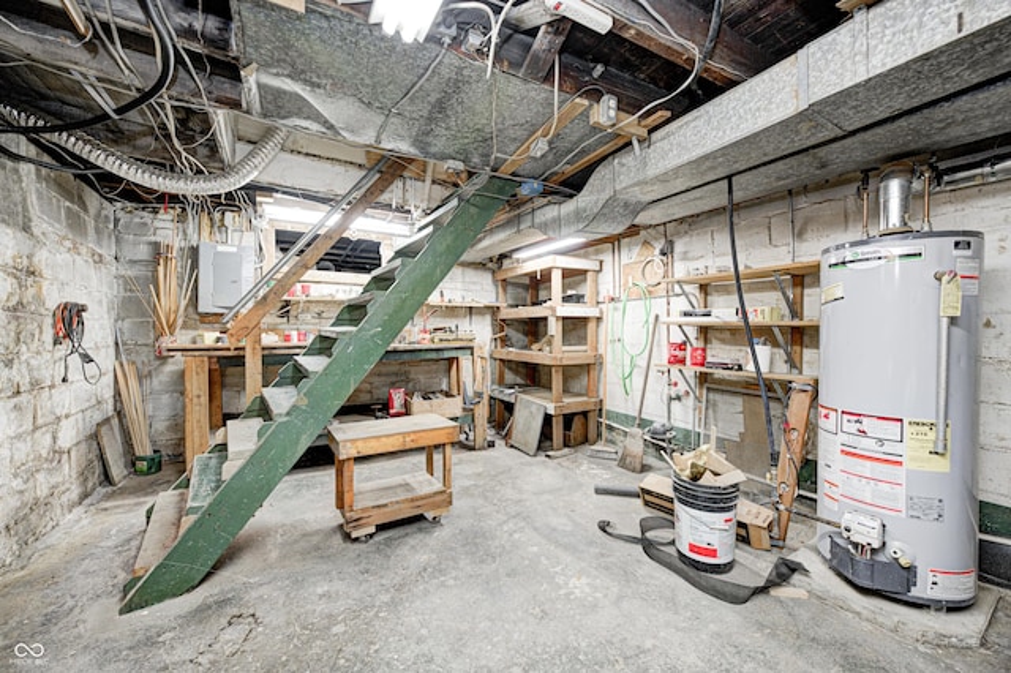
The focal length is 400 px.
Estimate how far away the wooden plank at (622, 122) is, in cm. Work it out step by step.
Edges: (588, 115), (647, 130)
Actual size ≈ 32.1 cm
Apparent size = √((647 − 588)² + (130 − 115)²) = 61 px
Depth = focal length × actual size / apparent size = 400 × 32.1 / 61 = 210.5 cm
